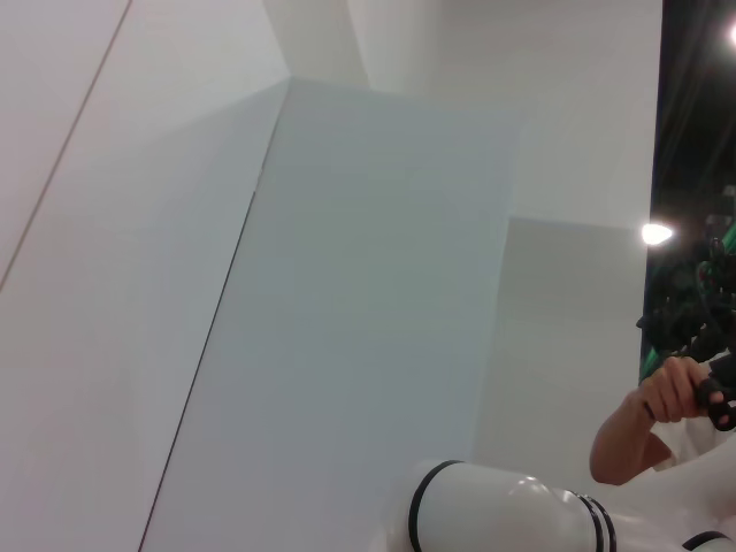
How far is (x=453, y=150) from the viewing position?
3.642ft

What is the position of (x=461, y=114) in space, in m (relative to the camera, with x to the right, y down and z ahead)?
(0.164, -0.267, 1.135)

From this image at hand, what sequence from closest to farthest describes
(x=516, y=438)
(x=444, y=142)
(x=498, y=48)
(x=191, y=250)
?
(x=191, y=250), (x=444, y=142), (x=516, y=438), (x=498, y=48)

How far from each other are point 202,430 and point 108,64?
0.48 meters

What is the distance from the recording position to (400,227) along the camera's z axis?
1060 mm

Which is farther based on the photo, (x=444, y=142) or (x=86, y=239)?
(x=444, y=142)

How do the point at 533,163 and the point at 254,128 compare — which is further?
the point at 533,163

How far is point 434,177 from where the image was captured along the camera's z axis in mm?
1092

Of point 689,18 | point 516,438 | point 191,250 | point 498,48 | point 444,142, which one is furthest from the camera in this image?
point 689,18

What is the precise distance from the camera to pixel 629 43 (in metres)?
2.26

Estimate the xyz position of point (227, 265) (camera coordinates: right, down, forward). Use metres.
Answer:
(-0.195, -0.021, 1.028)

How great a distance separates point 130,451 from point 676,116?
149.10 inches

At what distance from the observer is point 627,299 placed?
1938 mm

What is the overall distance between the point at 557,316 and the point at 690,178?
2920mm

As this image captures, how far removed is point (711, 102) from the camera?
369.0 centimetres

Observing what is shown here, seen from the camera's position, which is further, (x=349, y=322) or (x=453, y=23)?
(x=453, y=23)

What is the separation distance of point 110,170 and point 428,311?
47.7cm

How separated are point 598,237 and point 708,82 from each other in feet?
6.88

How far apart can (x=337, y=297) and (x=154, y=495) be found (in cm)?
35.8

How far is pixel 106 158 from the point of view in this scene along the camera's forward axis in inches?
28.40

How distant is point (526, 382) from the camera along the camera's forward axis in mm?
1870

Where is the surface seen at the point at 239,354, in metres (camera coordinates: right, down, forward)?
(-0.169, 0.106, 0.985)

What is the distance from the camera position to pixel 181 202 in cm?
88.0
